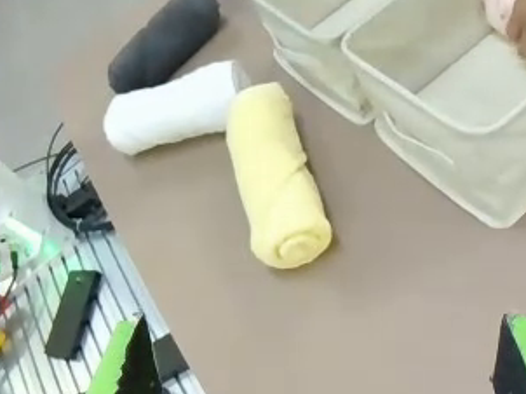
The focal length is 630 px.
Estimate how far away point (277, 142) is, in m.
0.710
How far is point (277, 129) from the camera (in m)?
0.722
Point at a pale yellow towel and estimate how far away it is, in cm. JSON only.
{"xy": [289, 229], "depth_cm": 62.7}
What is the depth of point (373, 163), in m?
0.728
